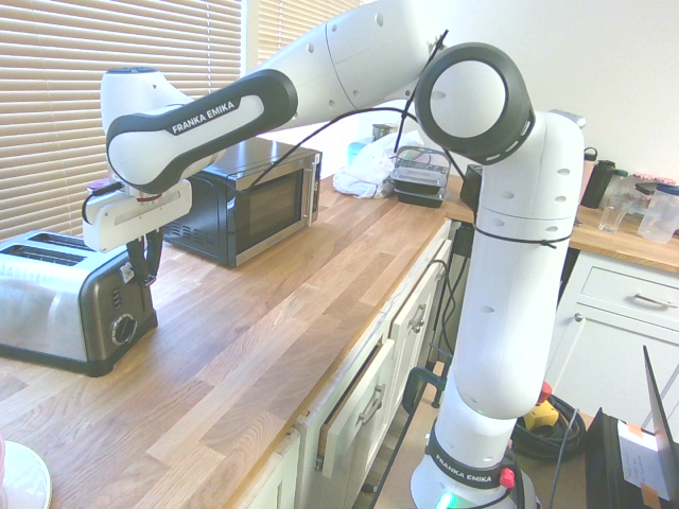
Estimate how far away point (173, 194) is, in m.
0.73
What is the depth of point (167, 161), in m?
0.50
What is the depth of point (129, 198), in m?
0.64
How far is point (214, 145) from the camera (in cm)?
48.9
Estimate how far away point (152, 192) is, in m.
0.54
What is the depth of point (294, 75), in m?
0.47
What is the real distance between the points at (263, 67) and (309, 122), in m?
0.08
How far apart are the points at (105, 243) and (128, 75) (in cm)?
24.2
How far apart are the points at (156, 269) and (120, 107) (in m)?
0.30
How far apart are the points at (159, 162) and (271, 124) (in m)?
0.14
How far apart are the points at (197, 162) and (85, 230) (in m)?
0.21
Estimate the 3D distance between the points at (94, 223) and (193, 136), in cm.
23.8
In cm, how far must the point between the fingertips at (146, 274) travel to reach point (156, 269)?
1.8
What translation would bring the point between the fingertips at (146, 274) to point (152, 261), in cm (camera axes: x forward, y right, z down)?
-0.4, 1.1, -2.3
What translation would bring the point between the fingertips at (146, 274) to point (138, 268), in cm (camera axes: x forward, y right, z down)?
-3.2, 0.0, -1.1
